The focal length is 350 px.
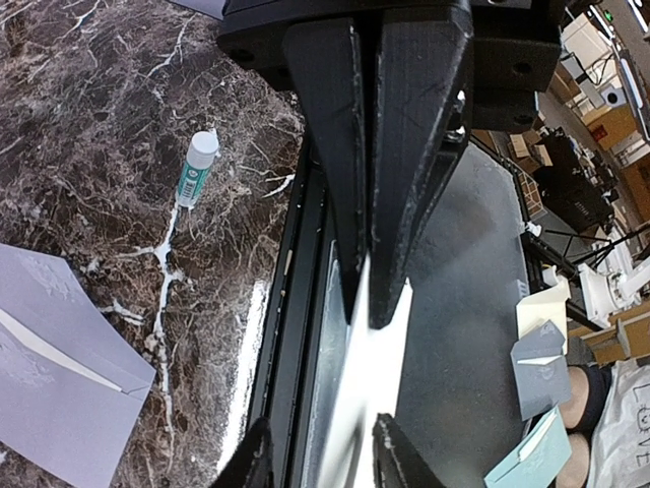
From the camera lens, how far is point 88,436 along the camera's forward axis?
0.203 metres

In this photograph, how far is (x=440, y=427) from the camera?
1.187 ft

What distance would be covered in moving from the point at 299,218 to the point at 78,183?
9.54 inches

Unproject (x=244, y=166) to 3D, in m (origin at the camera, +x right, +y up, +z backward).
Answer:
(-0.082, 0.090, -0.386)

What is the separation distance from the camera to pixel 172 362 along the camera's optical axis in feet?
0.871

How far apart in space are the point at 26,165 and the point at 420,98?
0.365 metres

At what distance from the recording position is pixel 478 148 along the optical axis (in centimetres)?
71.7

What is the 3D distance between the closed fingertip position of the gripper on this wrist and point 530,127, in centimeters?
12.5

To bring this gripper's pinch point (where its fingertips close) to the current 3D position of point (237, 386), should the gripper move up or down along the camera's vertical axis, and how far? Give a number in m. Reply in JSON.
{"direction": "down", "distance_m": 0.069}

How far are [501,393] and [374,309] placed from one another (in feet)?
1.573

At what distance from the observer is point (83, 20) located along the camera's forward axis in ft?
1.155

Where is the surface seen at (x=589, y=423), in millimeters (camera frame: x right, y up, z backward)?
(687, -446, -608)

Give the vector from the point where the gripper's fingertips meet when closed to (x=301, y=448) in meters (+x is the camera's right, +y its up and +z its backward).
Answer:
(-0.016, -0.131, -0.189)

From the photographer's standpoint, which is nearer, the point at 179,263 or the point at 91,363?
the point at 91,363

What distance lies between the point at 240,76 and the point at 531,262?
0.647 metres

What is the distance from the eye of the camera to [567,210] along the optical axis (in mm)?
2854

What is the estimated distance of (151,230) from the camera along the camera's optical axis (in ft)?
0.995

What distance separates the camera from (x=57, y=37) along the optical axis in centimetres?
32.2

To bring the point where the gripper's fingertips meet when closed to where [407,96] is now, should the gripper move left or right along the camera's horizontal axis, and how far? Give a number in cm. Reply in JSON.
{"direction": "right", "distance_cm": 1.8}

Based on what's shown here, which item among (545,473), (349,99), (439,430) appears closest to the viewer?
(349,99)

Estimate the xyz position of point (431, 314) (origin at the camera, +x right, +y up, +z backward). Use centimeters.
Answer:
(14.8, -8.9, -42.8)

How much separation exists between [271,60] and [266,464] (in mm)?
116

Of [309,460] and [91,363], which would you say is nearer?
[91,363]

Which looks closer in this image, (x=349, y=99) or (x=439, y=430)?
(x=349, y=99)

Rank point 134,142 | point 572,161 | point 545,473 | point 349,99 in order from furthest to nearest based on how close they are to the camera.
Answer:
point 572,161 > point 545,473 > point 134,142 > point 349,99

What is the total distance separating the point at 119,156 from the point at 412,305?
37.9 cm

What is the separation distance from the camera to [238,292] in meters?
0.321
